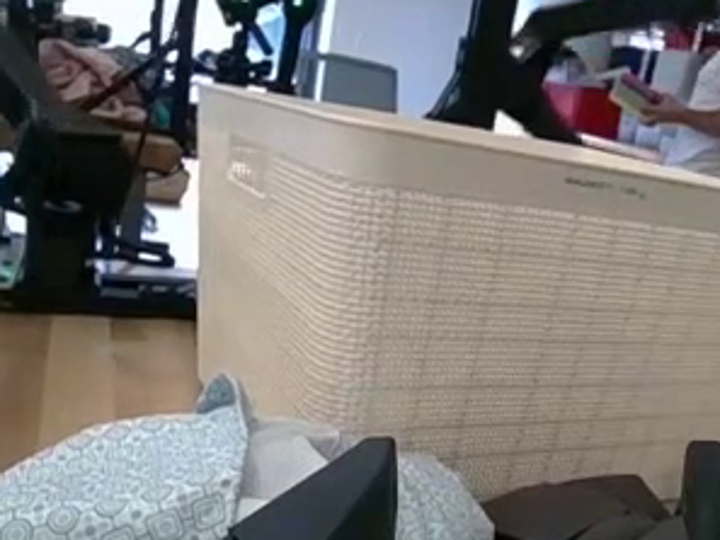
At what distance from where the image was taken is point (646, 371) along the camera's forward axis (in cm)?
43.5

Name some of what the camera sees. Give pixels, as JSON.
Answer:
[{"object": "pale blue garment", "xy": [54, 529]}]

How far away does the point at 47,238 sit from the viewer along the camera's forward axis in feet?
2.21

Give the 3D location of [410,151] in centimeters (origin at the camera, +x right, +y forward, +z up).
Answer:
(2.4, 35.3, 5.2)

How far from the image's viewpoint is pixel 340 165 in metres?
0.35

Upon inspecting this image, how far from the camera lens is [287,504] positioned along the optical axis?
0.272 feet

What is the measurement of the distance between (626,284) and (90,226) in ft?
1.52

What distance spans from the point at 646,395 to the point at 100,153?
0.48m

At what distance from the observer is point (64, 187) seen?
685mm

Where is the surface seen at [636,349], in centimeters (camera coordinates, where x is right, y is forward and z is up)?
(15.7, 42.7, -4.5)

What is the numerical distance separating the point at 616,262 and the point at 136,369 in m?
0.31

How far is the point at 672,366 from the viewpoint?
44.0 cm

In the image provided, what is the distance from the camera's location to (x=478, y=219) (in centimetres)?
37.5

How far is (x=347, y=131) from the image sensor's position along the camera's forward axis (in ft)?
1.16
